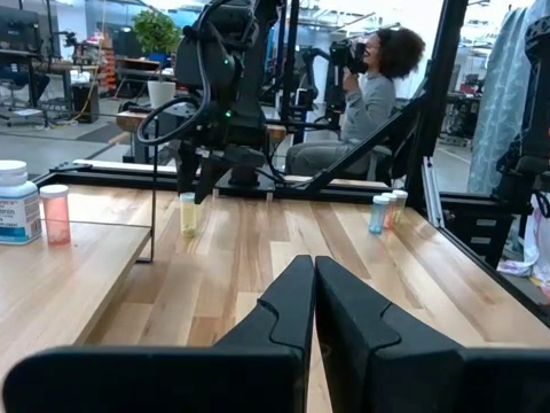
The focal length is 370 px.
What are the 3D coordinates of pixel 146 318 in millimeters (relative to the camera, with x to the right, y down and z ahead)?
(-133, 116, 385)

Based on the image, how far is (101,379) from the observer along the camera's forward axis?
0.112ft

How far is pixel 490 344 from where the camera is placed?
0.388 meters

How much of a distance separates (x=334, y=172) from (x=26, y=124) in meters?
4.587

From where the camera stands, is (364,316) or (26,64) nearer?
(364,316)

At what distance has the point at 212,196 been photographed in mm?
755

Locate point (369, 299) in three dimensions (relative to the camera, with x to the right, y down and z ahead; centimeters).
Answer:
(1.9, 1.9, 7.4)

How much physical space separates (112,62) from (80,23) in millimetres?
485

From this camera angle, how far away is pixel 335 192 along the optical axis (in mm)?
784

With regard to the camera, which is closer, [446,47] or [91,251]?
[91,251]

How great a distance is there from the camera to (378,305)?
0.235ft

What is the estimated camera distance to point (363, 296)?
0.076m

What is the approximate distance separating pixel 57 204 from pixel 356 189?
1.909ft

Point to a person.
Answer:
(376,79)

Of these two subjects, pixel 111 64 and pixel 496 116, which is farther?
pixel 111 64

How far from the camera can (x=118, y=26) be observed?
13.000 feet

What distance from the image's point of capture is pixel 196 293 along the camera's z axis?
17.13 inches

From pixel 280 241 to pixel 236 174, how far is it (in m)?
0.233

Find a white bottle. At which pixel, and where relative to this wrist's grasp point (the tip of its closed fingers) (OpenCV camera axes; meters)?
(7, 201), offset (-0.289, -0.025, 0.278)
